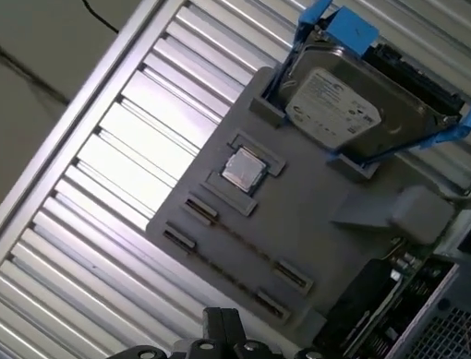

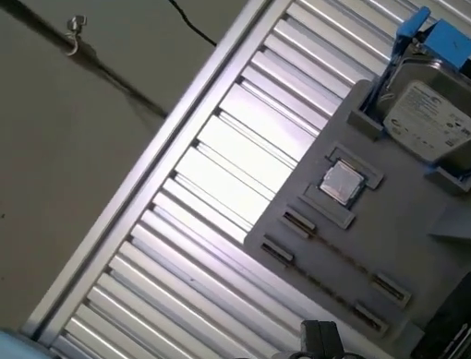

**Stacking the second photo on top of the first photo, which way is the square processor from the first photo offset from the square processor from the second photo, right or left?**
left

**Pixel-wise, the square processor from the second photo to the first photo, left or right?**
left

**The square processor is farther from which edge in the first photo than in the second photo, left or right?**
right

